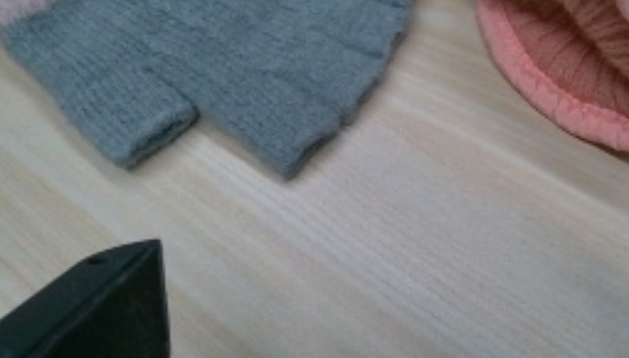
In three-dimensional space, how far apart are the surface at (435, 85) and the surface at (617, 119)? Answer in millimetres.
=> 54 mm
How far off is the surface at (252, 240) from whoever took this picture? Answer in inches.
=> 5.7 in
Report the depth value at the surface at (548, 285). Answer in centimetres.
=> 12.9 cm
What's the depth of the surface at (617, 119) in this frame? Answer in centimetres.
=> 14.5 cm
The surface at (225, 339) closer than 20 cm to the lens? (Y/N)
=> Y
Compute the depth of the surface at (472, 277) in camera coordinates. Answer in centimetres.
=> 13.2 cm
